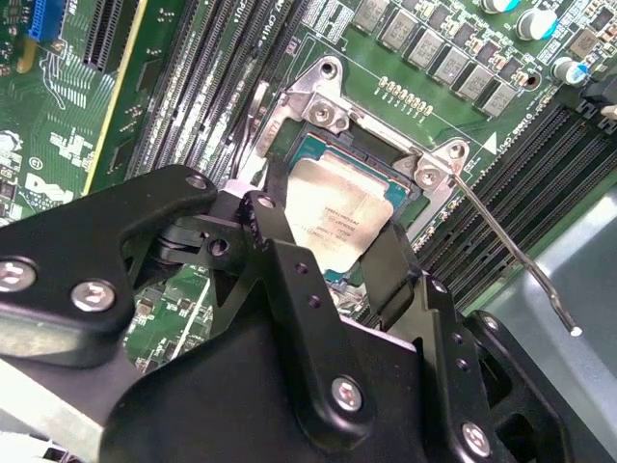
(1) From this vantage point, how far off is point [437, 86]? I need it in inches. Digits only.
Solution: 5
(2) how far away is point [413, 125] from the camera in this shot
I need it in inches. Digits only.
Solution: 5
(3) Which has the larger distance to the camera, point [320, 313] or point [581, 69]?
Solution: point [581, 69]
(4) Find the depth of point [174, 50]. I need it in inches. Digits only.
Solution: 5
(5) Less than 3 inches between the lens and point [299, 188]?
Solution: No.
